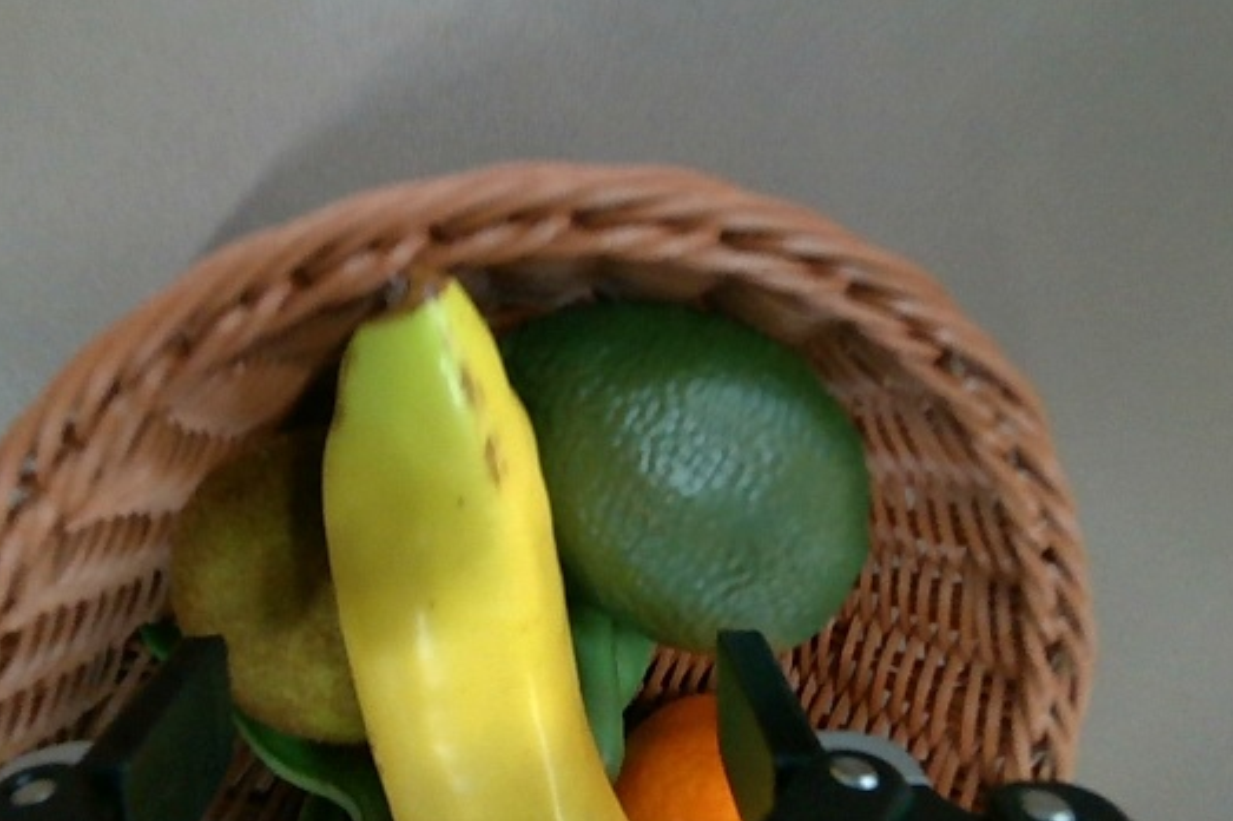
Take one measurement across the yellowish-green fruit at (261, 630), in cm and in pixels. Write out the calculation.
True size ≈ 5.3 cm
Edges: (240, 461), (274, 728)
Size in pixels = √((274 − 240)² + (728 − 461)²) = 269 px
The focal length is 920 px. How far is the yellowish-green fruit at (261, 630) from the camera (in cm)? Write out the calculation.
Distance from the camera = focal length × true size ÷ size in pixels = 920 × 5.3 ÷ 269 = 18.1 cm
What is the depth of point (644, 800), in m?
0.209
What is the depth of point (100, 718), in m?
0.200
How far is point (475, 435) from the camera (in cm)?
14.4
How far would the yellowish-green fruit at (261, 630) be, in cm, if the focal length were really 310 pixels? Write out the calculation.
Distance from the camera = focal length × true size ÷ size in pixels = 310 × 5.3 ÷ 269 = 6.1 cm
